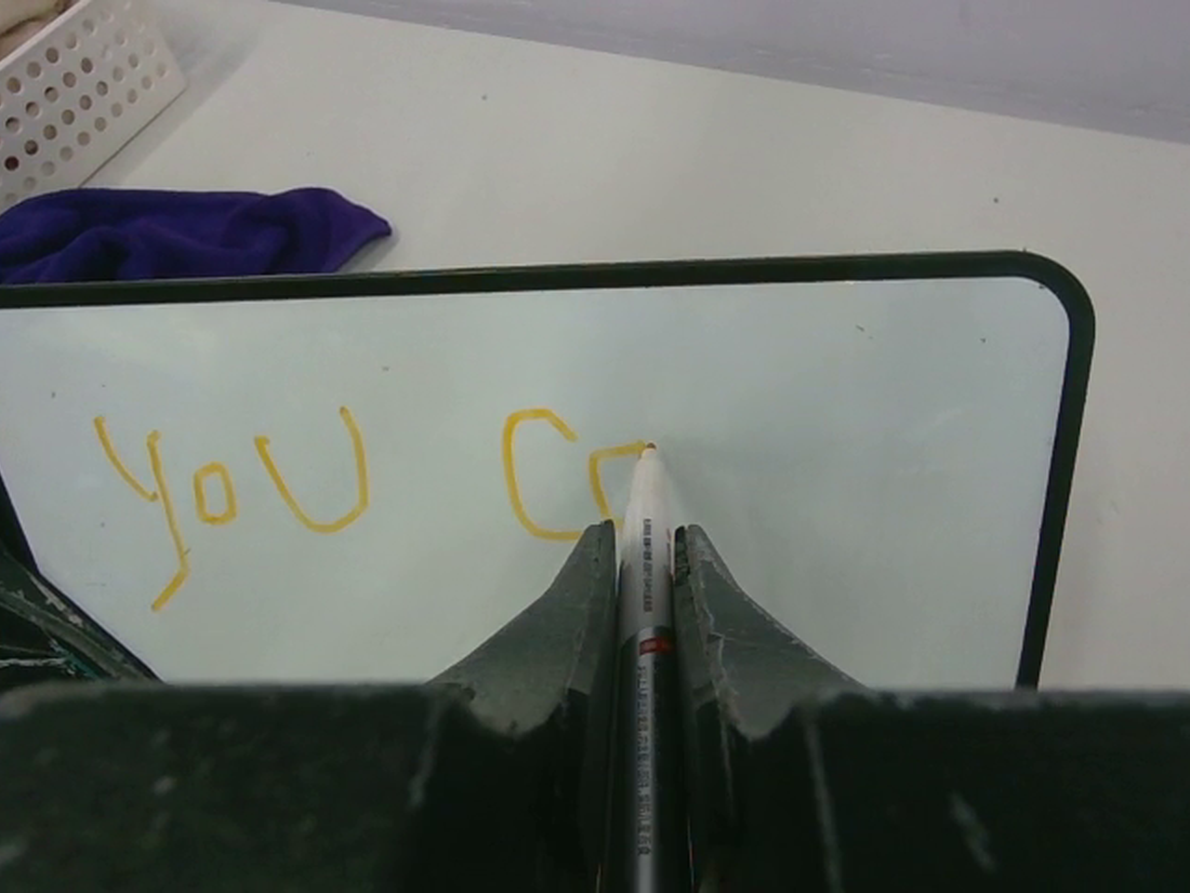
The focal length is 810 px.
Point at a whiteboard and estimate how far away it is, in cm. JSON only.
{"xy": [313, 460], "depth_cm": 21.4}
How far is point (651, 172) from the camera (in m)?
0.50
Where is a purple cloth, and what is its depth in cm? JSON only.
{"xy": [77, 250], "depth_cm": 39.8}
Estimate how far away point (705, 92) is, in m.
0.53
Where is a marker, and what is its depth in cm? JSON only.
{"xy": [651, 782], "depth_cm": 8.9}
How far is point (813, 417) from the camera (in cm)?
19.5
